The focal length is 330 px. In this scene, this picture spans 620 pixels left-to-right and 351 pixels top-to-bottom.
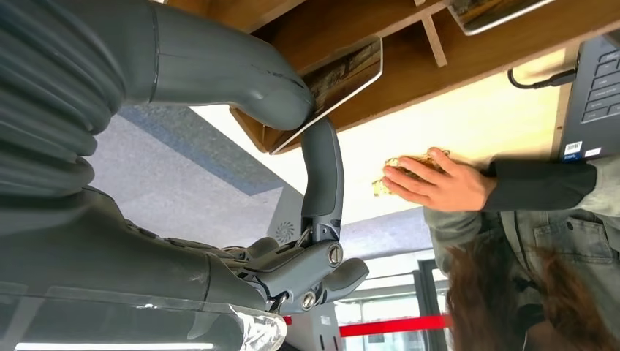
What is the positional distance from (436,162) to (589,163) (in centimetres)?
19.9

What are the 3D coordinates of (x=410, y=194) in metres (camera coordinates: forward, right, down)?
(0.484, 0.149, 0.031)

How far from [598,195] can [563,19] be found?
17.31 inches

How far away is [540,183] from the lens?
0.435m

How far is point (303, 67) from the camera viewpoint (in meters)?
0.147

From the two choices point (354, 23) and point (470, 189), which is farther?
point (470, 189)

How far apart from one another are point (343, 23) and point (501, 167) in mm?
403

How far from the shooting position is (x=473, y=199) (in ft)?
1.543

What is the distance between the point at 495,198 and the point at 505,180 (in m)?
0.033

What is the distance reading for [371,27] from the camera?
0.132 meters

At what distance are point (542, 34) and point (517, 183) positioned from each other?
0.383 meters

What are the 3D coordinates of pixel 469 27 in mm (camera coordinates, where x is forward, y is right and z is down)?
(95, 47, -43)

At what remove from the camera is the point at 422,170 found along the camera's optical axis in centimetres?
46.2

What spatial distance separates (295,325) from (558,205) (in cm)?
107.3

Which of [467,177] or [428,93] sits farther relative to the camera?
[467,177]

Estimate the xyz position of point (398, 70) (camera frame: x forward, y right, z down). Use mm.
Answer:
(151, 41, -48)

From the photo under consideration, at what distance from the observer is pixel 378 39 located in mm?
132

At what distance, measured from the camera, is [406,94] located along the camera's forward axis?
5.62 inches

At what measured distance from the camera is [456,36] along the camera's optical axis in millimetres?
139

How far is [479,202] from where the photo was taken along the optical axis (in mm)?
472

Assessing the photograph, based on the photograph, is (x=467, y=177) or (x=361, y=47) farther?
(x=467, y=177)
